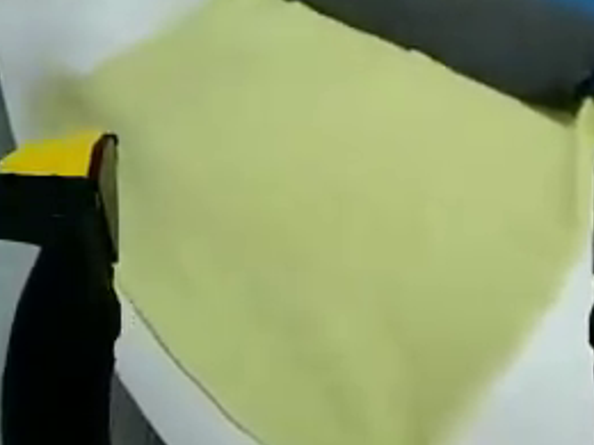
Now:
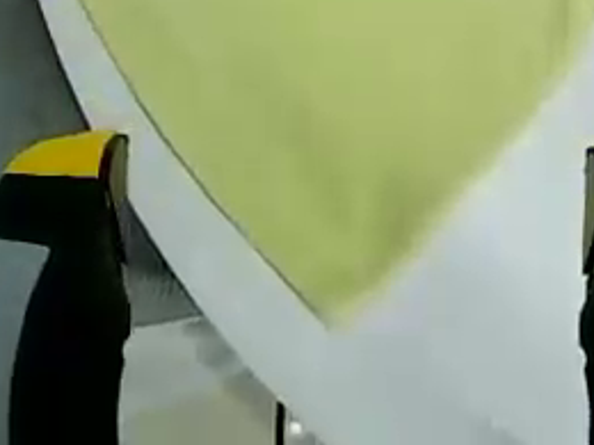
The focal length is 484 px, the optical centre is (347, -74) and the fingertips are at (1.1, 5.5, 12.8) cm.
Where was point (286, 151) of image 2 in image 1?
[303, 372]
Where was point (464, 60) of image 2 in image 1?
[472, 265]
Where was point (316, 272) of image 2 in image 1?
out of view
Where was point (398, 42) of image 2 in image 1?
[403, 257]
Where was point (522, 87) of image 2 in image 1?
[535, 280]
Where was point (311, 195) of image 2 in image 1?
[332, 409]
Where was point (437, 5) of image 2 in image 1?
[439, 216]
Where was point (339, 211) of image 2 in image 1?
[362, 422]
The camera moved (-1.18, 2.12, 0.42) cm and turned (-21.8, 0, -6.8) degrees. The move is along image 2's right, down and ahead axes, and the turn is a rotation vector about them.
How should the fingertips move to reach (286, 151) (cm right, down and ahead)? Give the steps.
In image 1: (303, 372)
Lens distortion: too large to triangulate
Estimated depth ~ 18.6 cm
Right of the camera ~ -2.6 cm
Down from the camera ~ 9.4 cm
Offset = (right, down, depth) - fingertips = (-2.6, 9.4, 18.6) - (1.1, 5.5, 12.8) = (-3.7, 3.9, 5.8) cm
Between the fingers? no
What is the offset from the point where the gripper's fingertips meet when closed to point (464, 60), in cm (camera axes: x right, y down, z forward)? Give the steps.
In image 1: (472, 265)
Lens distortion: too large to triangulate
Estimated depth ~ 21.1 cm
Right of the camera ~ 5.4 cm
Down from the camera ~ 6.1 cm
Offset = (right, down, depth) - fingertips = (5.4, 6.1, 21.1) - (1.1, 5.5, 12.8) = (4.3, 0.6, 8.3) cm
Between the fingers? no
